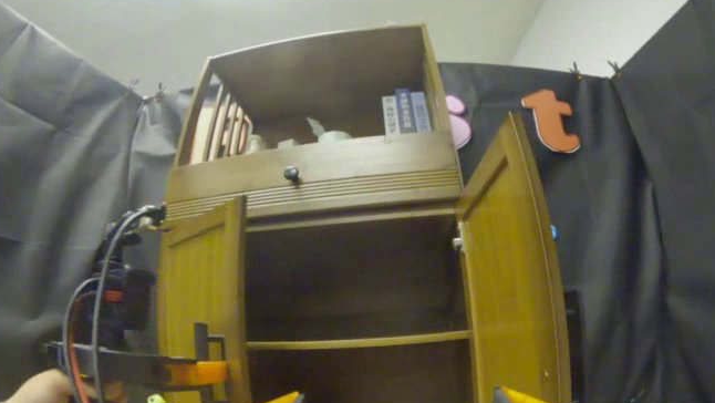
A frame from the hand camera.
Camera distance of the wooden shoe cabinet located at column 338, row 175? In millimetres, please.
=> 635 mm
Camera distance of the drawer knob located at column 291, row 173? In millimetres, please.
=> 629 mm
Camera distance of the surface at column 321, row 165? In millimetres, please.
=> 650 mm
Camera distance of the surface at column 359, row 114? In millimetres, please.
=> 1173 mm
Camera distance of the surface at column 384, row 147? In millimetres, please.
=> 654 mm
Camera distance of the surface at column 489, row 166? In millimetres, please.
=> 372 mm
